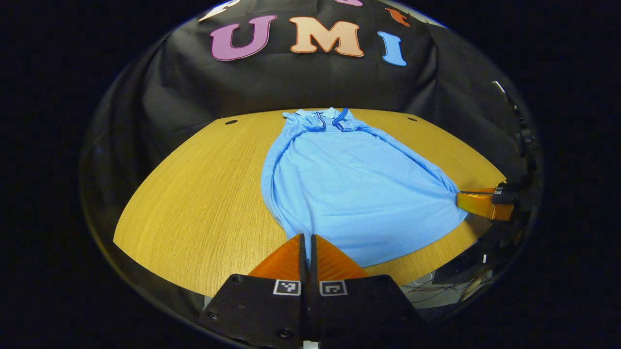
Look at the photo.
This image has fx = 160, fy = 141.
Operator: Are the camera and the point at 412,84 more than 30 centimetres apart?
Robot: yes
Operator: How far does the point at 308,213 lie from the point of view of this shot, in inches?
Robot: About 6.8 inches from the camera.
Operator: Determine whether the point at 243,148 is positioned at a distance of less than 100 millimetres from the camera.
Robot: no
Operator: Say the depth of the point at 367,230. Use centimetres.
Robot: I'd say 15.0 centimetres.
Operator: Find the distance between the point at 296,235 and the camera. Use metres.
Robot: Close to 0.133 metres.
